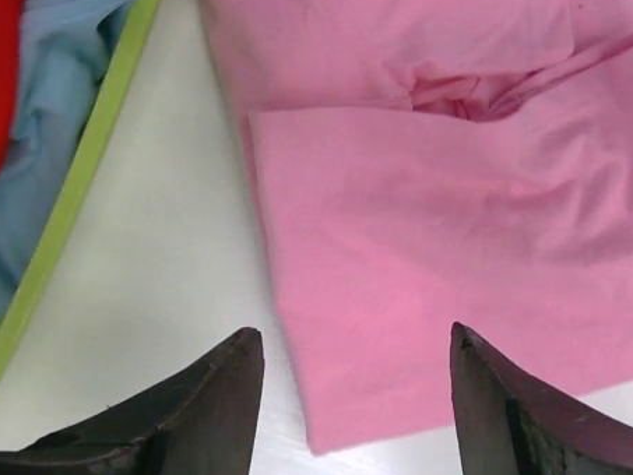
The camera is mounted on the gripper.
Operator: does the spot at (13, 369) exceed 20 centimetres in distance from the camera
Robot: Yes.
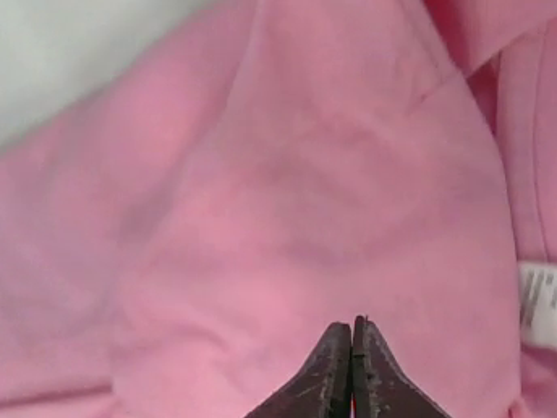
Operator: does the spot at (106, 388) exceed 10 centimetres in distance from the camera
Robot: Yes.
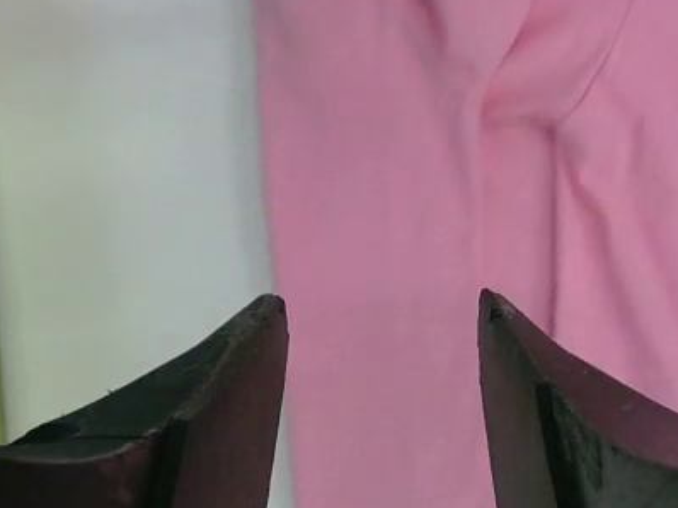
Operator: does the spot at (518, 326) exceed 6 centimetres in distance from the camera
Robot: Yes.
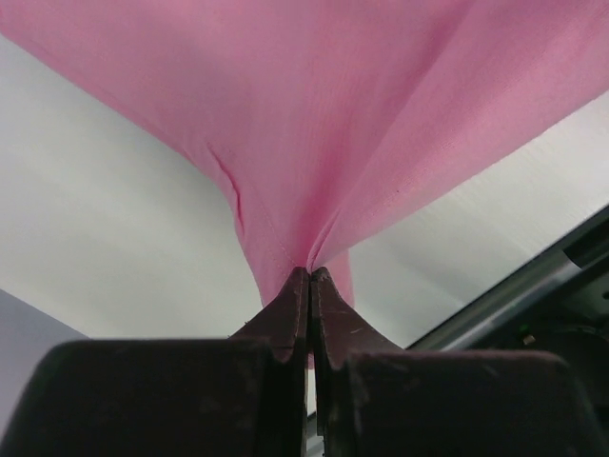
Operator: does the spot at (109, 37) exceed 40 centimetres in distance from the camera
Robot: No.
